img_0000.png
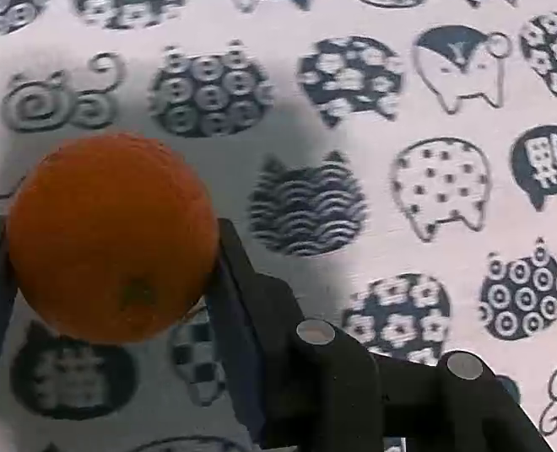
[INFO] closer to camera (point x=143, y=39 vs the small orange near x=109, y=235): small orange near x=109, y=235
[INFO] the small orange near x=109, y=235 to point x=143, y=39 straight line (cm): 10.4
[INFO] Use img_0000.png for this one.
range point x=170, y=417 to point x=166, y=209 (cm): 8.8
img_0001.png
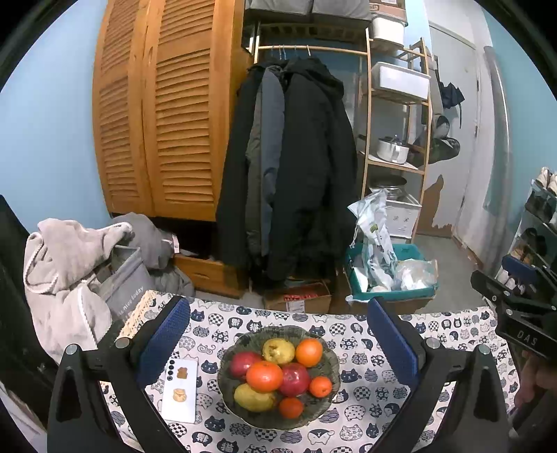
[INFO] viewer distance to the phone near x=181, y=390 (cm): 32.6
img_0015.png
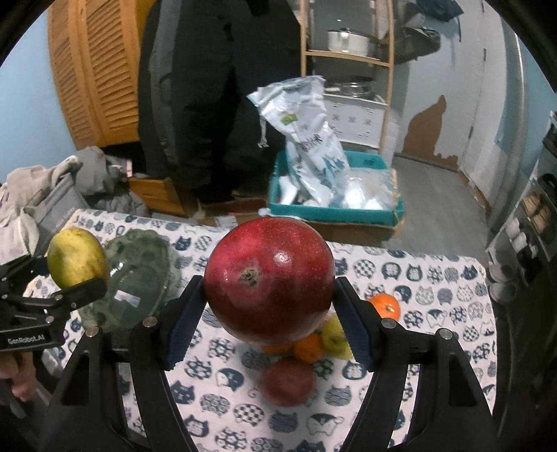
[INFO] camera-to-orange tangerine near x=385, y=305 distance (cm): 26.0
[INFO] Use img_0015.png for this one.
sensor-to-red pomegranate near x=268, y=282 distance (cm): 8.6
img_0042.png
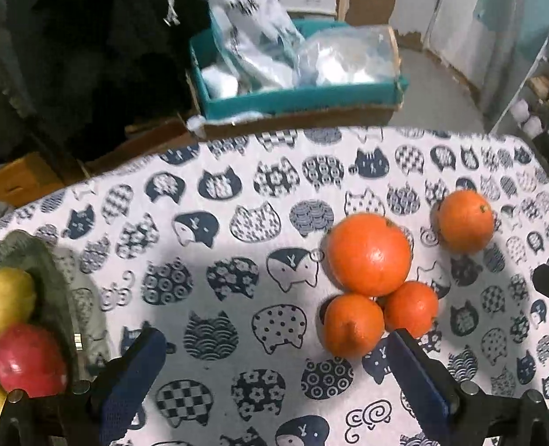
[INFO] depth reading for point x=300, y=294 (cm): 20.1
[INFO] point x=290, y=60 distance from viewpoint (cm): 39.5
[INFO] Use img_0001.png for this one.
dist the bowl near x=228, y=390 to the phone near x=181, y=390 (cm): 10.6
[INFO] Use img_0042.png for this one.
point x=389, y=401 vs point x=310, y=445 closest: point x=310, y=445
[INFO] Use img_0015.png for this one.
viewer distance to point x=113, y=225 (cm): 46.0
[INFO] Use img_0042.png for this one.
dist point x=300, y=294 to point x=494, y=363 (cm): 21.3
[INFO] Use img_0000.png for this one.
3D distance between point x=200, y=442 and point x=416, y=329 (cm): 7.8
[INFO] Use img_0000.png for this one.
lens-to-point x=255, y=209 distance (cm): 17.0
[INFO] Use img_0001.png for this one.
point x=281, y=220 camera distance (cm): 63.2
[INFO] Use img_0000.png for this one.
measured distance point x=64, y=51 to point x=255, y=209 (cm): 8.5
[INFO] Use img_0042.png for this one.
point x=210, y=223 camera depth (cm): 22.1
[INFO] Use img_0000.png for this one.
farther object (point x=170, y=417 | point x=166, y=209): point x=170, y=417
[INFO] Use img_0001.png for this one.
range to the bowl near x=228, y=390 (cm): 33.2
